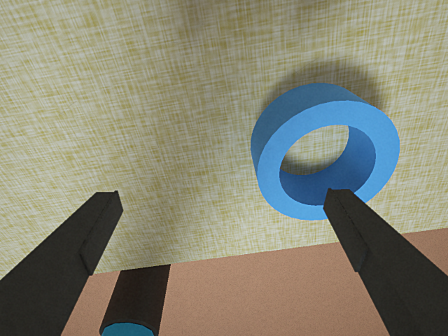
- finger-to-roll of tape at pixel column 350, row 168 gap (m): 0.175
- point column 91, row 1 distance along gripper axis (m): 0.135
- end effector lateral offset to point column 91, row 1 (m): left: 0.092
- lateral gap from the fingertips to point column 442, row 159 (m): right: 0.223
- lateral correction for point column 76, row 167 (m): left: 0.144
